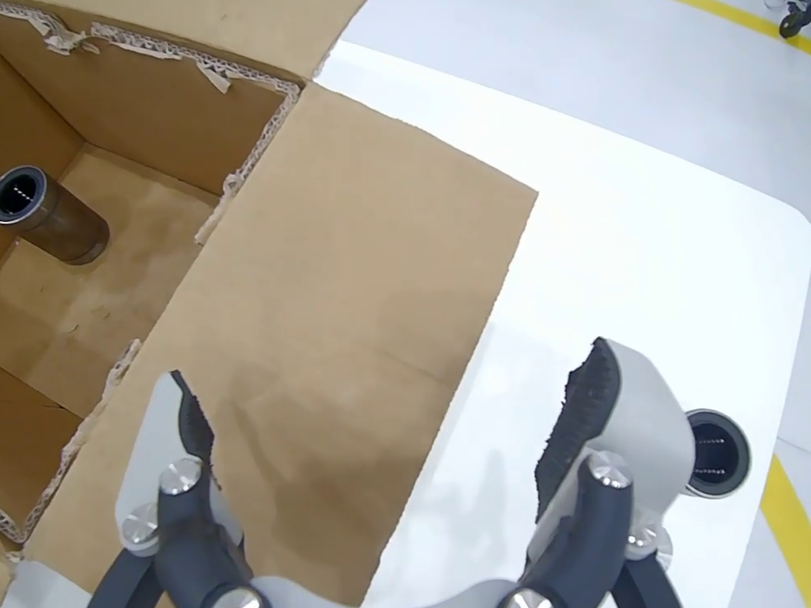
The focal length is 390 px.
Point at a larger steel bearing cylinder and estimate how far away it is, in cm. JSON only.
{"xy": [35, 206], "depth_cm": 27.0}
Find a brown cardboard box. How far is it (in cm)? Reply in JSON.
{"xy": [325, 318], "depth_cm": 15.7}
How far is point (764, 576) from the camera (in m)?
0.78
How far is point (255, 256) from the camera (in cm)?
16.4
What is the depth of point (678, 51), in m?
1.19
